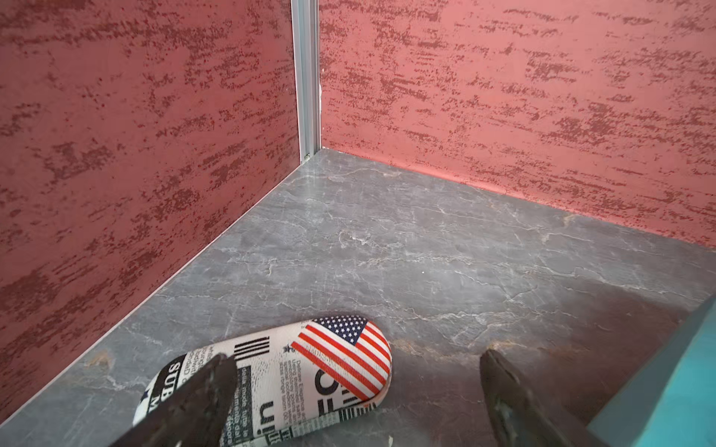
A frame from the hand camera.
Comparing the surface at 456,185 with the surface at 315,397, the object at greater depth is the surface at 456,185.
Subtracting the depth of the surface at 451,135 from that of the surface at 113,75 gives -222 mm.
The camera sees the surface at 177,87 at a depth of 256 mm.
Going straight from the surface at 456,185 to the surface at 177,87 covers 400 mm.
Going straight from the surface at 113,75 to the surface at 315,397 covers 282 mm.
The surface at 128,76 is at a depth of 215 mm.
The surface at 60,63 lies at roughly 177 mm from the camera.
